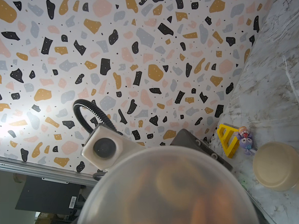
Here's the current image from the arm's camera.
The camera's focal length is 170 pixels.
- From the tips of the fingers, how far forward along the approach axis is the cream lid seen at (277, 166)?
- 17.7 cm
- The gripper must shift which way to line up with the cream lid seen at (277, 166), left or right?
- Right
